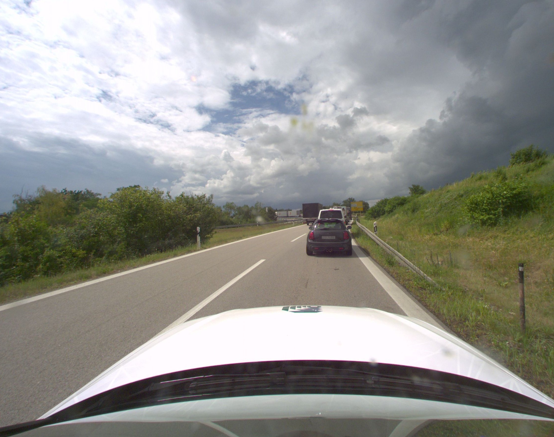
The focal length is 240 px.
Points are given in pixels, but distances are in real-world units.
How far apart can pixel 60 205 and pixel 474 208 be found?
2683 inches

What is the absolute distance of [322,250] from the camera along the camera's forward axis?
28.5 ft

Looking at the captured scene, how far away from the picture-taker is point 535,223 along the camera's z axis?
9.77 metres

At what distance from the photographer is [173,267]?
7.95 metres

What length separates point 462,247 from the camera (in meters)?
8.24

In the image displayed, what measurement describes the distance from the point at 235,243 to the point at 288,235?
5111 mm

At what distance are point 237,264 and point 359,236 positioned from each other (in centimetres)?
943

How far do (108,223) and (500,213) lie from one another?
21445mm

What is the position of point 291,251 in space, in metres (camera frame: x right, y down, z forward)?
(0.69, 1.39, 10.37)

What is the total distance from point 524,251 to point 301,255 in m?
6.58

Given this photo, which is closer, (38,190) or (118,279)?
(118,279)

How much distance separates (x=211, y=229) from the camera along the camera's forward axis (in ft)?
77.5

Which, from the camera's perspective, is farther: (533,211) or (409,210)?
(409,210)

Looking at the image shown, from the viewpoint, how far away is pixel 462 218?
13661mm

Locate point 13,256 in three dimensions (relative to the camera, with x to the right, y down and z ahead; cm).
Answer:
(-1082, 154, 1101)

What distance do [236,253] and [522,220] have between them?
1361 cm

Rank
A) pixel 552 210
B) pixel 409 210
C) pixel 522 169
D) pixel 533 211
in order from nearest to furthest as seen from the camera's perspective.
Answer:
1. pixel 552 210
2. pixel 533 211
3. pixel 522 169
4. pixel 409 210

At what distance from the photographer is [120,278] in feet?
21.8

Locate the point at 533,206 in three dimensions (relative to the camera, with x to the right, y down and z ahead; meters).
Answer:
(12.45, -0.58, 10.51)

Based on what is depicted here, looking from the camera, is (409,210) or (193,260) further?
(409,210)

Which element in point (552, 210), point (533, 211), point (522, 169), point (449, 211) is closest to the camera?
point (552, 210)

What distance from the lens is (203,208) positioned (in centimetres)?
2174

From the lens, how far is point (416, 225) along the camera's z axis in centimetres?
1841
